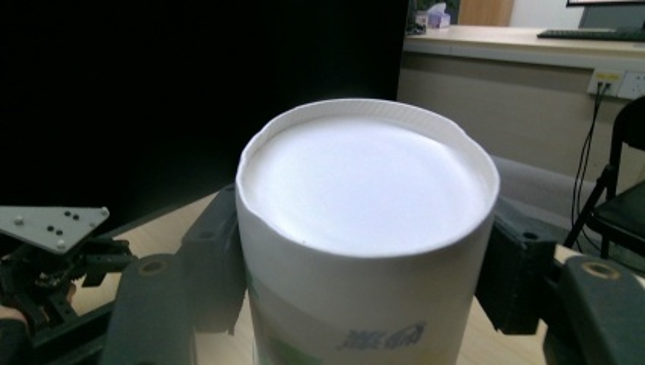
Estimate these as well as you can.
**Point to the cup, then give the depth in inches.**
(365, 228), 2.6 inches

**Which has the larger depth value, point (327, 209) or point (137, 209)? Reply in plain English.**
Point (137, 209) lies farther out.

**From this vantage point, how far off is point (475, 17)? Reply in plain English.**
I'd estimate 86.7 inches.

